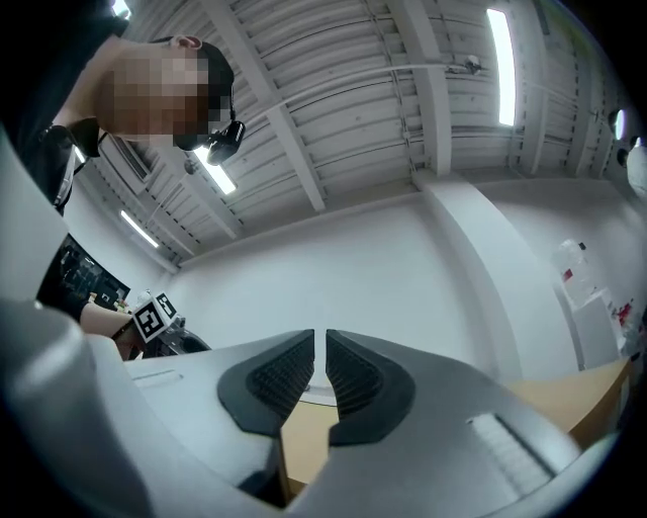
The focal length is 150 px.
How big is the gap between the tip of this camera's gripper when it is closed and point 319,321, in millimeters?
1246

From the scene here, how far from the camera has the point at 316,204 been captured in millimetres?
1931

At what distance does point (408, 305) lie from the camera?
1.050 metres

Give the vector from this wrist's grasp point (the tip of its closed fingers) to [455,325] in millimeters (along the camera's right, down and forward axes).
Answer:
(922, 425, 711)

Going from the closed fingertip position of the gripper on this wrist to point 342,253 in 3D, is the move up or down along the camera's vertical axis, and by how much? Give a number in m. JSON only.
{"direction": "up", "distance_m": 0.089}

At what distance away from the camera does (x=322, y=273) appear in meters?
1.531

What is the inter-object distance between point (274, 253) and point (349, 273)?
44.04 inches

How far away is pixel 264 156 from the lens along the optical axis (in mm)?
1704

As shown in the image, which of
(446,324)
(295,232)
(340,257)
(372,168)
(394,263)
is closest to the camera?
(446,324)

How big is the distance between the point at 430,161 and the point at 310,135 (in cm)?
150.5

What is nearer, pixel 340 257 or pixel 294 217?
pixel 340 257

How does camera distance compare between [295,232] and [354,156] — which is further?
[295,232]

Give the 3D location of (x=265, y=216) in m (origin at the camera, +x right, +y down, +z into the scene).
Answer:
(-1.007, -0.700, 2.471)

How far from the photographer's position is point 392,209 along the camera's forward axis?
1.704m

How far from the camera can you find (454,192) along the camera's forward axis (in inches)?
47.49

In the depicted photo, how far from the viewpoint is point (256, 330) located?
1412 millimetres

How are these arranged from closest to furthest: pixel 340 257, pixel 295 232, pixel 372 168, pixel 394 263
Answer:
1. pixel 394 263
2. pixel 340 257
3. pixel 372 168
4. pixel 295 232

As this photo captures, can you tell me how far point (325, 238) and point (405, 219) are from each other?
95.8cm

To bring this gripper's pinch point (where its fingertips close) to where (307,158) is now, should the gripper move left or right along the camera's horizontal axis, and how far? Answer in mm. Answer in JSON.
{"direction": "left", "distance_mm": 187}

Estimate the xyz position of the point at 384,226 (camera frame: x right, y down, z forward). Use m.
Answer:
(0.667, -0.340, 1.603)

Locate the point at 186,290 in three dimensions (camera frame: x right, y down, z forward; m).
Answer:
(-2.857, 0.706, 2.495)

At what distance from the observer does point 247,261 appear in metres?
2.174

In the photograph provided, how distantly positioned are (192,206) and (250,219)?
1235 mm

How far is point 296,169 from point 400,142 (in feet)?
4.240

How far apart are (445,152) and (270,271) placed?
96.65 inches

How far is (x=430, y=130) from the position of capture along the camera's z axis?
1156mm

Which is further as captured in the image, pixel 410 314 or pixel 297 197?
pixel 297 197
